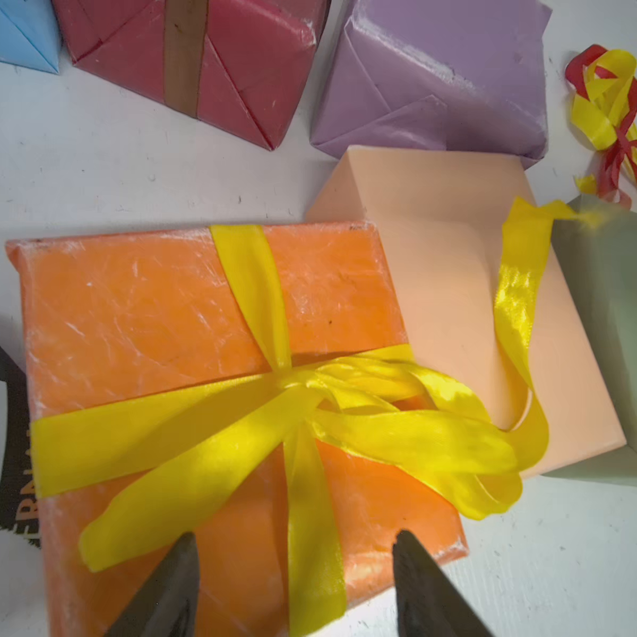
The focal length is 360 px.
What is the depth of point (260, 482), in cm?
11.2
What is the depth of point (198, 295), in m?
0.125
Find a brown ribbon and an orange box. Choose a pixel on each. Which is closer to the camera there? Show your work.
Brown ribbon: pixel (181, 51), depth ≈ 19.6 cm
Orange box: pixel (135, 326), depth ≈ 11.7 cm
Comparison: 11.7 < 19.6
Answer: orange box
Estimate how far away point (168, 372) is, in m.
0.114
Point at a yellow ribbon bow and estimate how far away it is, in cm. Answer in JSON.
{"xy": [199, 434], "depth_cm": 11.1}
